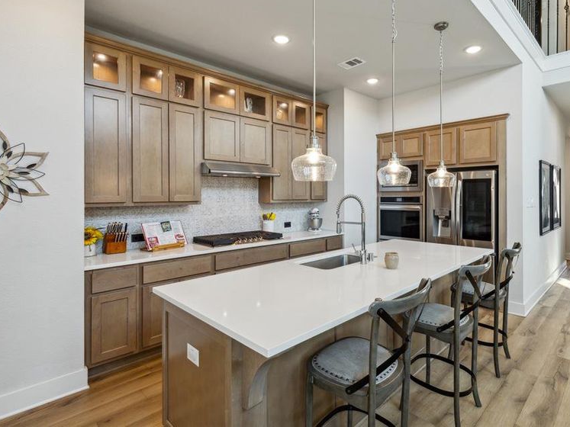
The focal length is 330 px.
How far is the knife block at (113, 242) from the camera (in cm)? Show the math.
Endpoints: (102, 243), (127, 243)
Actual size ≈ 21.5 cm
Size in pixels = 127 − 102 = 25 px
Depth = focal length × actual size ÷ size in pixels = 330 × 21.5 ÷ 25 = 283.8 cm
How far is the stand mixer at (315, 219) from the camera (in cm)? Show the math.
Endpoints: (315, 207), (314, 231)
Actual size ≈ 34.9 cm
Size in pixels = √((315 − 314)² + (231 − 207)²) = 24 px
Depth = focal length × actual size ÷ size in pixels = 330 × 34.9 ÷ 24 = 479.9 cm
